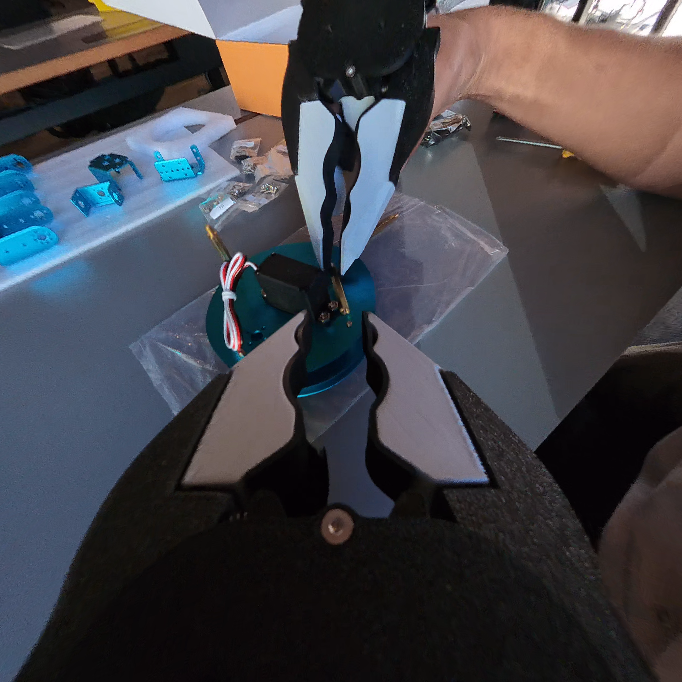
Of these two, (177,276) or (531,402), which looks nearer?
(531,402)

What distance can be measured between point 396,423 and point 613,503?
0.312m

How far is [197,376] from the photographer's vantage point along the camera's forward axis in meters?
0.226

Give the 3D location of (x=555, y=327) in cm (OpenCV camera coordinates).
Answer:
(16.3, -1.0, 21.8)

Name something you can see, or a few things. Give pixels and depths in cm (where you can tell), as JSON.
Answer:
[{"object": "teal round plate", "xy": [360, 291], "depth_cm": 19.7}, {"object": "clear plastic bag", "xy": [424, 258]}, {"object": "black servo", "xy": [291, 284], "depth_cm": 16.6}, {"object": "orange box", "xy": [258, 74], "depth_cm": 42.3}, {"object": "bundled red-white wire", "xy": [230, 295]}, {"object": "screwdriver", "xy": [531, 144], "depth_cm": 34.8}]

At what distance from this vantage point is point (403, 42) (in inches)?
5.91

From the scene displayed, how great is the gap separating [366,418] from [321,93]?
0.209 meters

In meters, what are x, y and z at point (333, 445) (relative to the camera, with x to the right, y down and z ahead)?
(-0.005, 0.069, 0.189)

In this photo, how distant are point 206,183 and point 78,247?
16.4 centimetres

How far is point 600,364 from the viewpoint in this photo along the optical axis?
0.200 metres

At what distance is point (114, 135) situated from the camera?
0.474 metres

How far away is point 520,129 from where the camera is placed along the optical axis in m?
0.370

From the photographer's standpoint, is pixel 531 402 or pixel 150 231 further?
pixel 150 231

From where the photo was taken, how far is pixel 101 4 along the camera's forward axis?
1.068m

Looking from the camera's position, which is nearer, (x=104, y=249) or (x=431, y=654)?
(x=431, y=654)

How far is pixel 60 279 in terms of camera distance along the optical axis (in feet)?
0.996

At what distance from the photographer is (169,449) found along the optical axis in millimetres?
69

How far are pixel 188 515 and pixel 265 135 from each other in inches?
20.37
